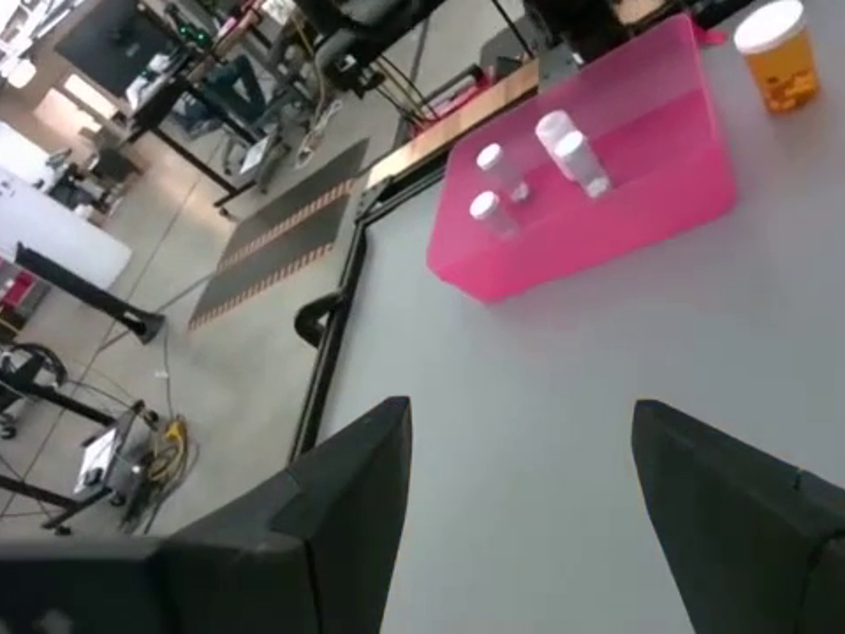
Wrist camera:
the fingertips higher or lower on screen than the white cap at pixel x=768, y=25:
Lower.
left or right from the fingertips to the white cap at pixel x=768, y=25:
Right.
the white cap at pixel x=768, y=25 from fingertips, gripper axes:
Right 19.4 cm, up 11.5 cm, forward 34.4 cm.
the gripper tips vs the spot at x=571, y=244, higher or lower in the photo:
Lower.
